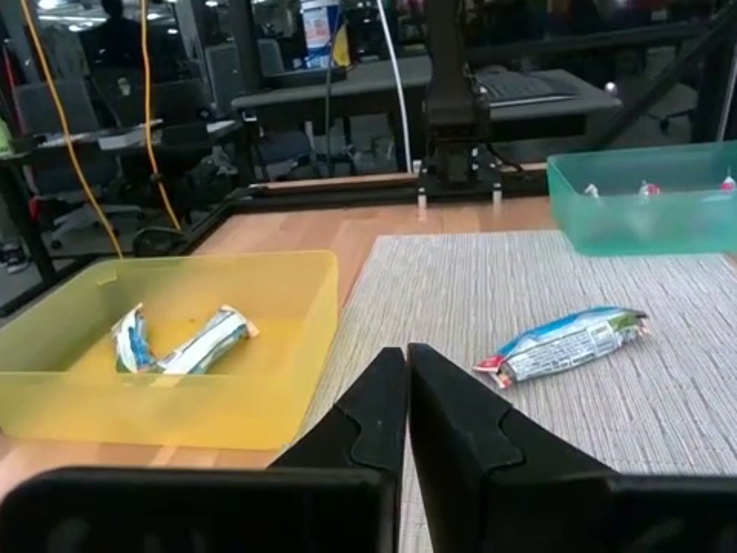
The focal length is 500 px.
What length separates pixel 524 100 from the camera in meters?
1.01

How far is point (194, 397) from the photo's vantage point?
306 mm

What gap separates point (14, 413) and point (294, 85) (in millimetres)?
945

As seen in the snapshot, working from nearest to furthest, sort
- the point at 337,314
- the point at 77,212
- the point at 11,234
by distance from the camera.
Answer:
1. the point at 337,314
2. the point at 11,234
3. the point at 77,212

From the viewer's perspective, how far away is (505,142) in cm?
101.6

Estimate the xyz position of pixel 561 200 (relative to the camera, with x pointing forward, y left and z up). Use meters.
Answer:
(0.591, -0.224, 0.089)

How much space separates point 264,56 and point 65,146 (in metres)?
1.34

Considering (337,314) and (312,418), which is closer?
(312,418)

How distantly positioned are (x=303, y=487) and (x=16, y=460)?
408 mm

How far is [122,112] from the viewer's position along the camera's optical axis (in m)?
2.85

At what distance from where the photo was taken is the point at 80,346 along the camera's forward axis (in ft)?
1.47

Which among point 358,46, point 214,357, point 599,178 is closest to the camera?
point 214,357

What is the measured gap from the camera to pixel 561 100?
984 mm

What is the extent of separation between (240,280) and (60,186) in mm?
3394

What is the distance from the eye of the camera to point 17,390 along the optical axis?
1.063 ft

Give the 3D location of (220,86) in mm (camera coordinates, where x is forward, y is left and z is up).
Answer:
(2229, 674, 860)

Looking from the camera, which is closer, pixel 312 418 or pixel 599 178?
pixel 312 418

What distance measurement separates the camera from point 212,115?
224.2 centimetres

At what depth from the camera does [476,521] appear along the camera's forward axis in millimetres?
62

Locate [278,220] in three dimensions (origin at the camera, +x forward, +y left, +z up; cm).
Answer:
(75.3, 13.8, 8.5)

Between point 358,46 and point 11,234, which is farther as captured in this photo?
point 11,234

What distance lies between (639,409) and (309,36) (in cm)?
124.0
